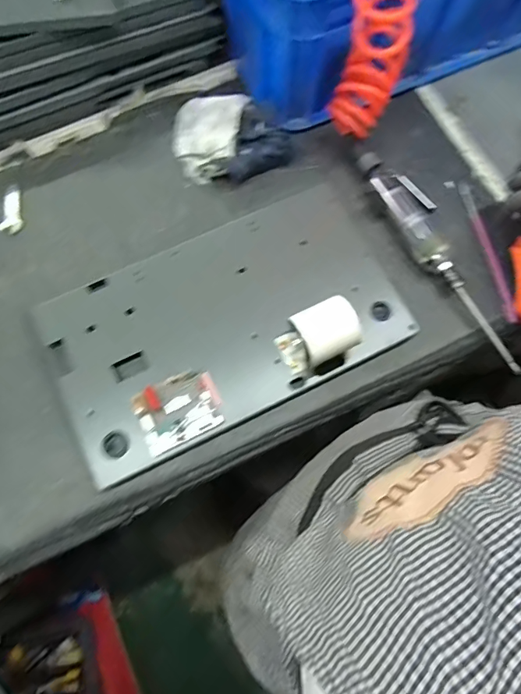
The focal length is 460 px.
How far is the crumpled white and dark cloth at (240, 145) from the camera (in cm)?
63.1
